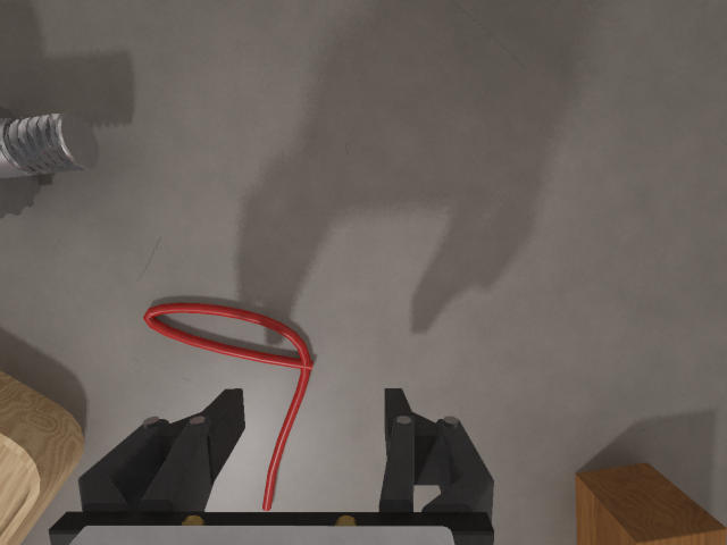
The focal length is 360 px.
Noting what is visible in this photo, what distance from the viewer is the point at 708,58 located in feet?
0.525

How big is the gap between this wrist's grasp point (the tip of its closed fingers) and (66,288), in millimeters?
125

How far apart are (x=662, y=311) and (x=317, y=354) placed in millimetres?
174

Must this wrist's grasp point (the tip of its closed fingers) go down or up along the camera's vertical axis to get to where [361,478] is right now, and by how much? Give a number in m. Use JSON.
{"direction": "down", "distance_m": 0.052}

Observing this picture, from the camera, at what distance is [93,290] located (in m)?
0.162

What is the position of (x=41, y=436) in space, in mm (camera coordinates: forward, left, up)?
(154, 139, -71)

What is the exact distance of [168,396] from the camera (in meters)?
0.173

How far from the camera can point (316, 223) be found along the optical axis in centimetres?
16.3

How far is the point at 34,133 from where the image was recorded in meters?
0.121

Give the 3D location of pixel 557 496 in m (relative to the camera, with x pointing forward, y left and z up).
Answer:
(0.194, -0.106, -0.122)

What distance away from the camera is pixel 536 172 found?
0.539 feet

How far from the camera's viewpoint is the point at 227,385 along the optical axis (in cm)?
17.3

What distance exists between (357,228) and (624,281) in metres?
0.134

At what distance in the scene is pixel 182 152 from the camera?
0.506 feet

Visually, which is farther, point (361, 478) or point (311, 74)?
point (361, 478)

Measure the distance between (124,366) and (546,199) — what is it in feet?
0.701

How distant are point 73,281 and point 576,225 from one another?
23.4 cm

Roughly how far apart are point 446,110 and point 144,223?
0.143 meters

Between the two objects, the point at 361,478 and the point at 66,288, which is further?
the point at 361,478

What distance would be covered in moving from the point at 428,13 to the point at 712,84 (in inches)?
5.27

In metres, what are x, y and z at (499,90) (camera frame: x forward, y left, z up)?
(0.157, -0.060, 0.080)

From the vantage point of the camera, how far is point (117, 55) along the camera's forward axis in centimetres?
14.7

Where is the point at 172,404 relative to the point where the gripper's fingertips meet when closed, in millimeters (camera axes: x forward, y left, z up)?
(30, 73, -9)

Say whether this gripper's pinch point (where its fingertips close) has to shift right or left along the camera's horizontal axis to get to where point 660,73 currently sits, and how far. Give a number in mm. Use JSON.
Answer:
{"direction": "right", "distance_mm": 153}
